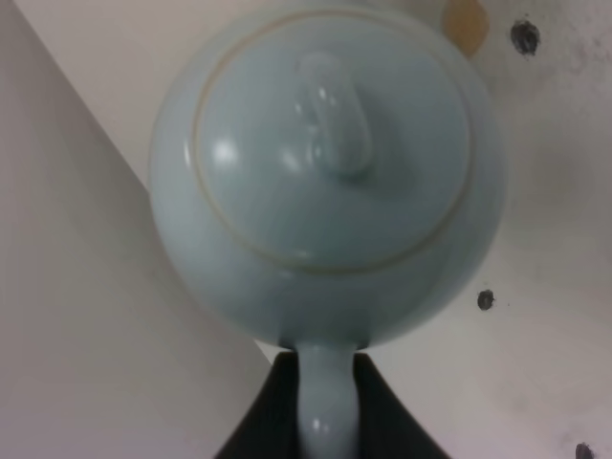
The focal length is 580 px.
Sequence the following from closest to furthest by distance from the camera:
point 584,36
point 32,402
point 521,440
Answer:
point 584,36 < point 521,440 < point 32,402

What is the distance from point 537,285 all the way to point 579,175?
0.053 metres

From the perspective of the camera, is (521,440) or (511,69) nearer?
(511,69)

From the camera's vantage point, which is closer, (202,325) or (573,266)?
(573,266)

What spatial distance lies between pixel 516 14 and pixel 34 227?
317 mm

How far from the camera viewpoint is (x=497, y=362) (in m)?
0.264

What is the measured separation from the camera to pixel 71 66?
1.162 feet

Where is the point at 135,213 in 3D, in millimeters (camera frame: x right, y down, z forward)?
(-118, -9, 404)

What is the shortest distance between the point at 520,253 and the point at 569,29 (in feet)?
0.284

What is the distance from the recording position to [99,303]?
1.285 ft

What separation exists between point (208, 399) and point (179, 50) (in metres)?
0.252

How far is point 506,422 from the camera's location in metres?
0.284

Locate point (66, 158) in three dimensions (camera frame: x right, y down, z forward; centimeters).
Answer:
(-15.9, -4.6, 39.0)

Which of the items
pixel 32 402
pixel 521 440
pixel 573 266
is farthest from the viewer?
pixel 32 402

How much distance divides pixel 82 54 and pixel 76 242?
0.402 ft

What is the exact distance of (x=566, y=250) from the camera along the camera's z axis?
0.209m

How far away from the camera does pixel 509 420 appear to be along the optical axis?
0.281m

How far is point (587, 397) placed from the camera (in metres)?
0.241

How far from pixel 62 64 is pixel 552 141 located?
29.4 cm

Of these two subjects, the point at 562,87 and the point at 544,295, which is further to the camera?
the point at 544,295

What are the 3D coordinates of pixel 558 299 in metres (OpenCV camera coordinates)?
(0.096, 0.028, 0.223)

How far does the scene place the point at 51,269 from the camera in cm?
37.9

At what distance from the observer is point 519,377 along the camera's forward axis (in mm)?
261
